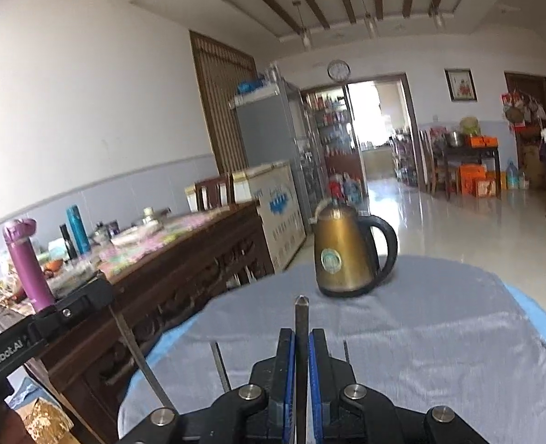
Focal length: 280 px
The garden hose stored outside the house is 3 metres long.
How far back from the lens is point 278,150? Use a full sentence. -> The image puts point 278,150 at a depth of 10.1 feet.
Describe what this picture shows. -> A gold and black kettle stands on a grey-covered table in a home, with dark gripper parts in the foreground and wooden furniture behind.
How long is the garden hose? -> 3 metres
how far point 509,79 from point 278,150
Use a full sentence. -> In the real scene, point 509,79 and point 278,150 are separated by 13.4 feet, point to point.
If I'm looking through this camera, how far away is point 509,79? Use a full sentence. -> Point 509,79 appears at a camera distance of 9.8 feet.
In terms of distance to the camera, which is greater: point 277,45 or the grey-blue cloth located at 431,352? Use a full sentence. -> Of the pair point 277,45 and the grey-blue cloth located at 431,352, the one farther out is point 277,45.
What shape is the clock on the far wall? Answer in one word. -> Round
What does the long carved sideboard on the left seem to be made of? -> It seems to be made of dark brown wood.
